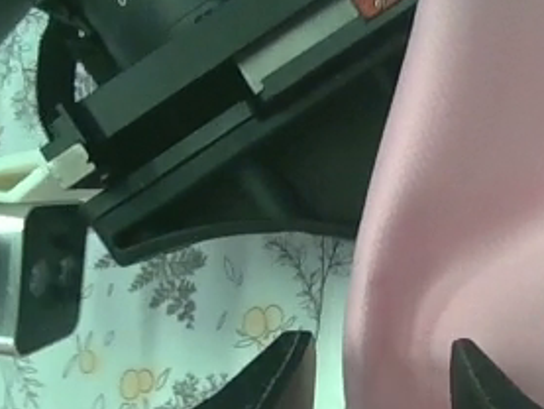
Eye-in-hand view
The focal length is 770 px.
Operator: Camera distance of pixel (429,162) (cm)?
Robot: 16.6 centimetres.
Operator: Compute the norm of the vector from pixel (541,175) to pixel (65,362). Measure in cm.
Robot: 20.7 centimetres.
Operator: Depth comparison between pixel (399,297) and pixel (46,292): which is farther?
Robot: Pixel (46,292).
Operator: Now determine: pixel (65,362) or pixel (513,292), which is farther from the camera?
Robot: Pixel (65,362).
Operator: Could you check if pixel (368,254) is closer to the camera than 30 centimetres? Answer yes or no.
Robot: Yes.
Operator: In three-dimensional space, how far apart are pixel (429,162) and pixel (368,254) (cm)?
Robot: 2.5 centimetres.
